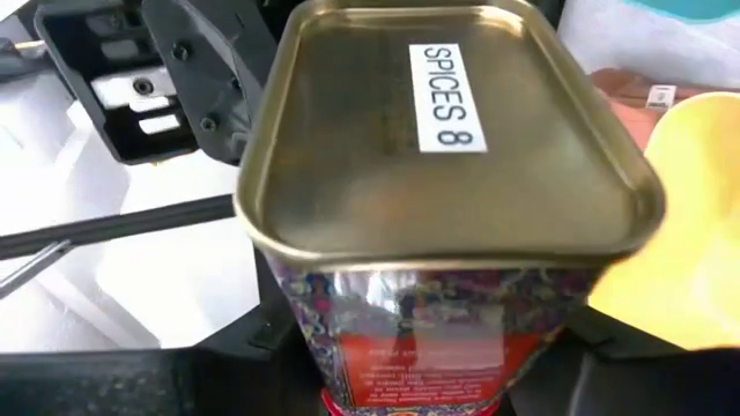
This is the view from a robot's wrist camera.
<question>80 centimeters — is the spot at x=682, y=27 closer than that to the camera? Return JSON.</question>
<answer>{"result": true}</answer>
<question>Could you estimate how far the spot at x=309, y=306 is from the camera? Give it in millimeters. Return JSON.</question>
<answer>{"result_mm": 55}</answer>
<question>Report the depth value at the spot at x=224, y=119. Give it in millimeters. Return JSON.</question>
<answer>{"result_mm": 125}</answer>
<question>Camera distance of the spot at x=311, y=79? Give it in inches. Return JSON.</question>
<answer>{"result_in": 2.6}</answer>
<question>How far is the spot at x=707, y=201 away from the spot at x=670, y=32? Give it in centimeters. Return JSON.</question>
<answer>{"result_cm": 18.4}</answer>
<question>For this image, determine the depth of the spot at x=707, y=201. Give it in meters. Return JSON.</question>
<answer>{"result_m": 0.348}</answer>
